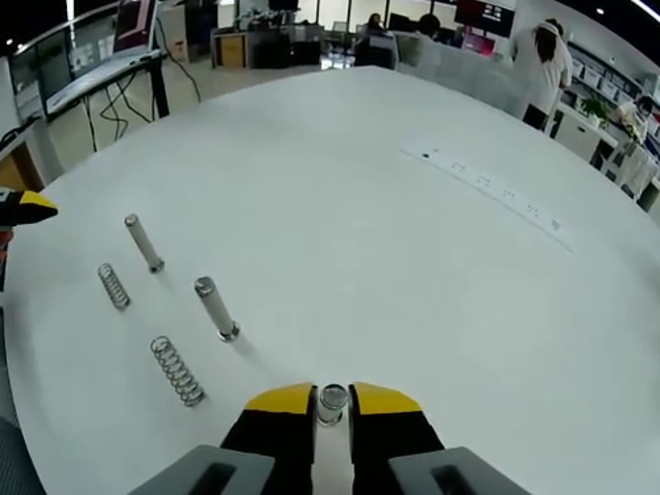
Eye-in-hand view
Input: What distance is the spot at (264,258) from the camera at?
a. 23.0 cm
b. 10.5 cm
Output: a
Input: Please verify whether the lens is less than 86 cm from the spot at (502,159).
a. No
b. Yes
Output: b
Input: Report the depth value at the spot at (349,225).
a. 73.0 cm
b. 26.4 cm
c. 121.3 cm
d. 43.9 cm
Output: b
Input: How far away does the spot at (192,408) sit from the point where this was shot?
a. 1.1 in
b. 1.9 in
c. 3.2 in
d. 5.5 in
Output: d
